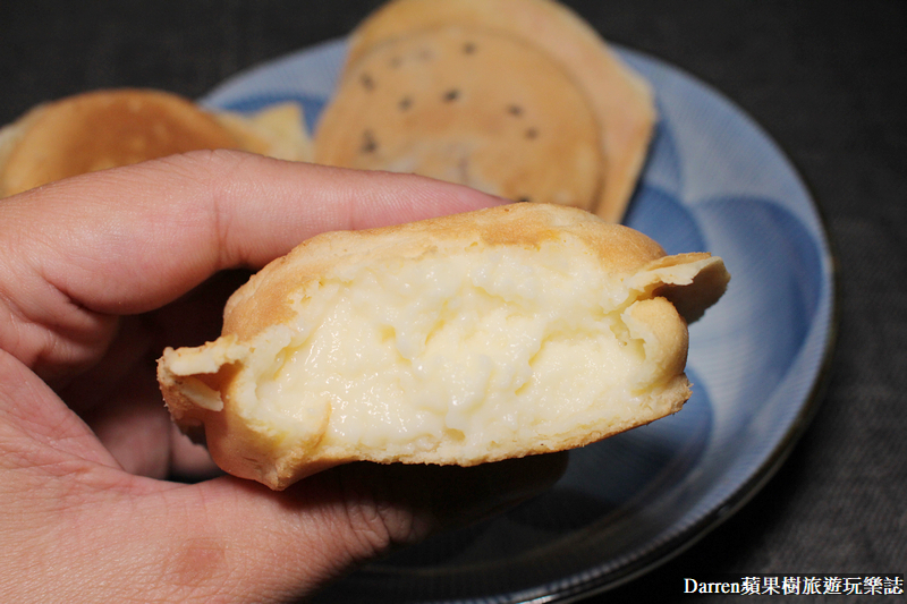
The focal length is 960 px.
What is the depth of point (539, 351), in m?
0.143
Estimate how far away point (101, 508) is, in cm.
14.4
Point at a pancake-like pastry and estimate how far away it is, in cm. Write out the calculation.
Position in the image: (443, 345)
Opposite edges: (162, 390), (720, 295)
Span in the image = √((720 - 162)² + (390 - 295)²) = 566 px
Actual span ≈ 8.3 cm
Depth = focal length × actual span / span in the image = 960 × 8.3 / 566 = 14.1 cm
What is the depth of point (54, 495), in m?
0.142
